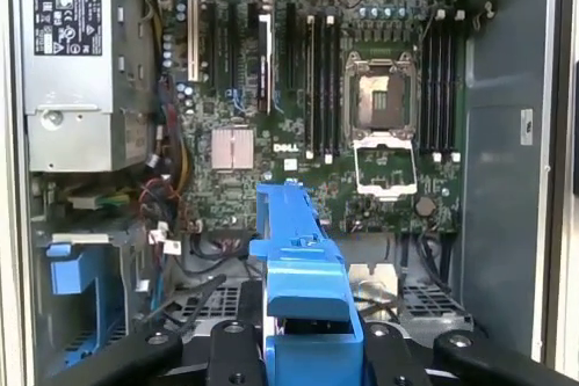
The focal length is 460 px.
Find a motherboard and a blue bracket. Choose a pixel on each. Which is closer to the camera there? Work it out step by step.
Motherboard: at (315, 71), depth ≈ 48.9 cm
Blue bracket: at (315, 368), depth ≈ 10.5 cm
Depths: 10.5 < 48.9
Closer to the camera: blue bracket
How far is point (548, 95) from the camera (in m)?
0.35
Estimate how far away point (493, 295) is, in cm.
43.1
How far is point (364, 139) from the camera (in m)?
0.49
